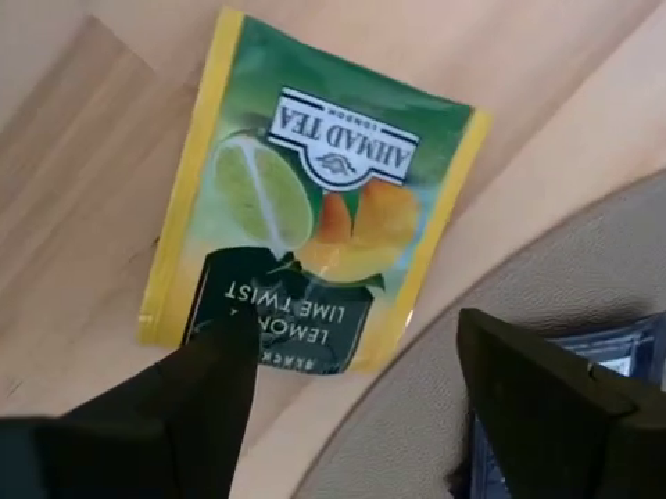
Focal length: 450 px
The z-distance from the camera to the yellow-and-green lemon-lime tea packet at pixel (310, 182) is ten centimetres.
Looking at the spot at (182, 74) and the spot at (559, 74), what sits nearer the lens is the spot at (182, 74).
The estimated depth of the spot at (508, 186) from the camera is twelve centimetres.
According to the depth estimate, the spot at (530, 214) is thirteen centimetres from the camera.
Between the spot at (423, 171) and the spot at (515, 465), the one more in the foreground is the spot at (515, 465).
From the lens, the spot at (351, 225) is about eleven centimetres away.
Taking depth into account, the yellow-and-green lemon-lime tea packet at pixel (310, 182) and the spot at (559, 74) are seven centimetres apart.
